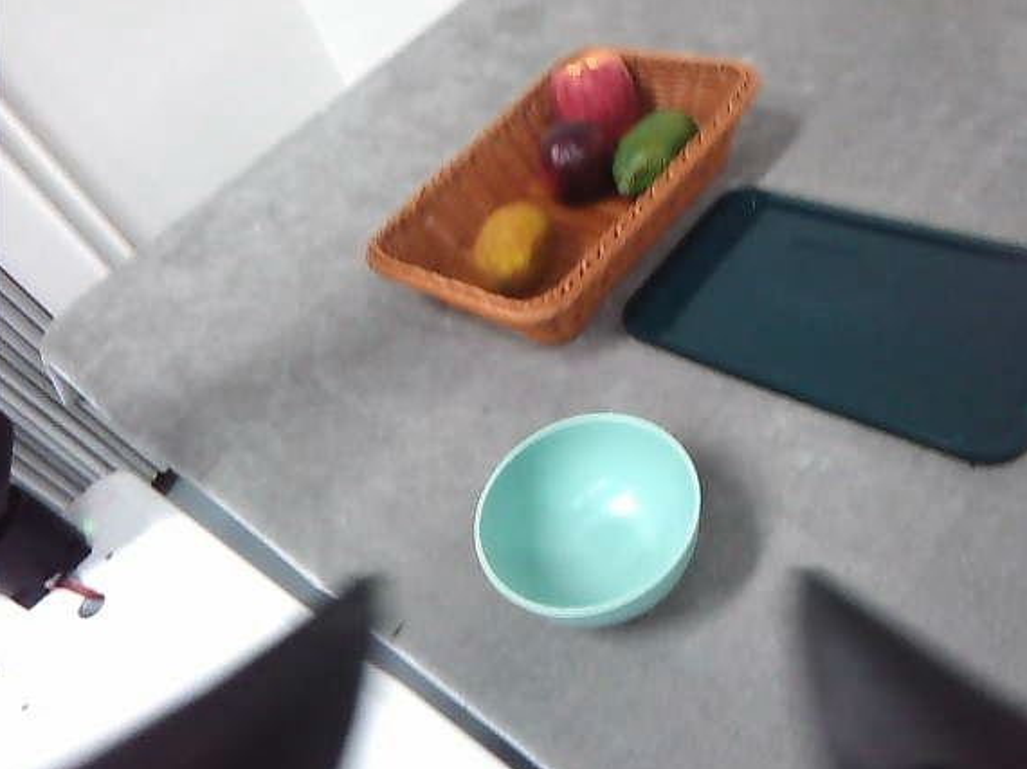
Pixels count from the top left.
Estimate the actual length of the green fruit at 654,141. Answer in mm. around 71 millimeters
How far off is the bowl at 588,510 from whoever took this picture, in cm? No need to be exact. The depth is 46 centimeters.
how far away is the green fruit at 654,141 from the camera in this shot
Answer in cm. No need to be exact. Roughly 59 centimeters from the viewpoint.
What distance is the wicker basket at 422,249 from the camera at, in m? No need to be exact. I'd estimate 0.63 meters.
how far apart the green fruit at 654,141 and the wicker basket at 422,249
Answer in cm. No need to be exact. It's about 19 centimeters.
